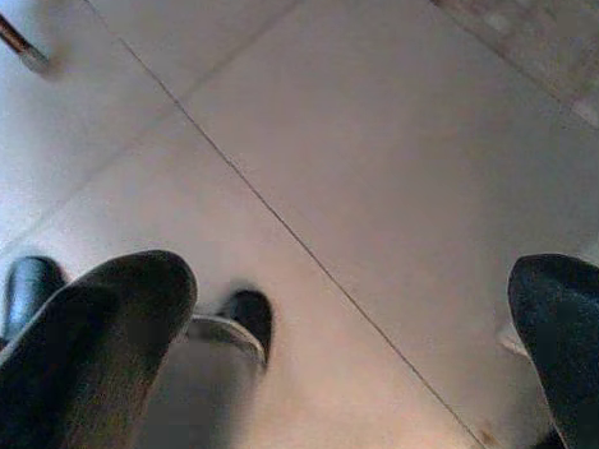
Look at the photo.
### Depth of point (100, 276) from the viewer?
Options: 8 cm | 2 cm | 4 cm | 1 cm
8 cm

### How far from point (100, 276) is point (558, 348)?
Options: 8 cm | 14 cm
8 cm

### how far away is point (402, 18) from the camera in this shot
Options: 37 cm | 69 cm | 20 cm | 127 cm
69 cm

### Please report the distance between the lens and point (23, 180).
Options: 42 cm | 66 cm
66 cm

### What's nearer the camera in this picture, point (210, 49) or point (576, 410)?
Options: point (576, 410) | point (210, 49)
point (576, 410)

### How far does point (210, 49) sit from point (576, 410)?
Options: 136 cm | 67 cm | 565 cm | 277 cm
67 cm

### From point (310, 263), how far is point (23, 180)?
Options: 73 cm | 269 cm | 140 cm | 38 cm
38 cm

